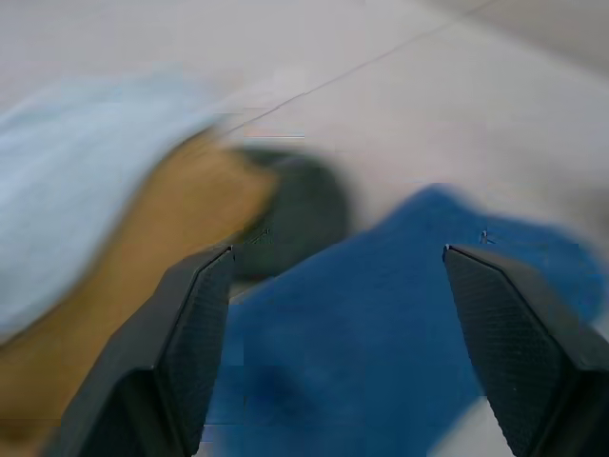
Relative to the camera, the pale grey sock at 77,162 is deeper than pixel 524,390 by 12.0 cm.
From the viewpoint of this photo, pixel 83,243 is 15.0 cm away.
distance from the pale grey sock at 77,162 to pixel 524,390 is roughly 20.6 cm
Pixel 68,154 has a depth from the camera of 19.3 cm.
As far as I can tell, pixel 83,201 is 16.5 cm from the camera.
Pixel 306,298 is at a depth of 16.2 cm.
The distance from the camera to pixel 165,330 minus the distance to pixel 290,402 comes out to -6.7 cm.
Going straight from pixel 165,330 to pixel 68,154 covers 17.3 cm.
